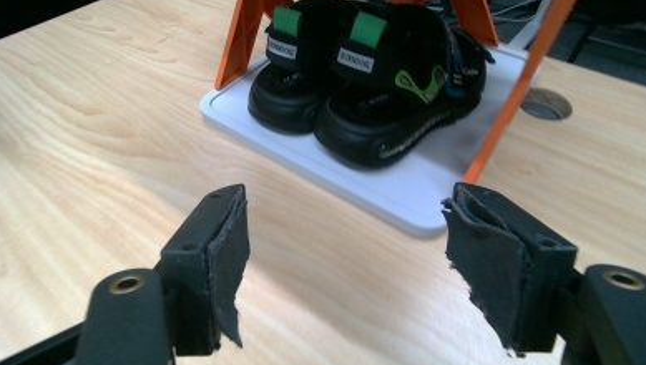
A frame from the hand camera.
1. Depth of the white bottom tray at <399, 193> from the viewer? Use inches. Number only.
10.4
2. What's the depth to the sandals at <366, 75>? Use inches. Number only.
10.0
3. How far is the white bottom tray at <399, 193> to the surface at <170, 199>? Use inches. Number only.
6.7
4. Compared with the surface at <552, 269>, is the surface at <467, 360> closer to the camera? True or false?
False.
